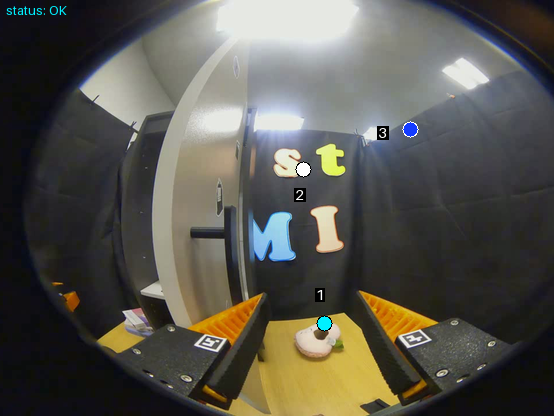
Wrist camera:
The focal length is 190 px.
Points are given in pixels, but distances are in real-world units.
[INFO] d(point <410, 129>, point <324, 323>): 1164 mm.
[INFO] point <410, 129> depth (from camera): 732 mm.
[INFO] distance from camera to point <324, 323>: 542 mm.
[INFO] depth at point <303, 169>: 1106 mm.
